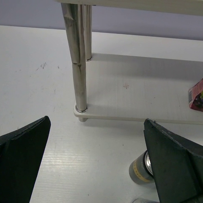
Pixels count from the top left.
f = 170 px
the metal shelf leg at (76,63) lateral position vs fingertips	Left by 4 centimetres
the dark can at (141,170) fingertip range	20 centimetres
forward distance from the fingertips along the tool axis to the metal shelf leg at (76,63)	12 centimetres
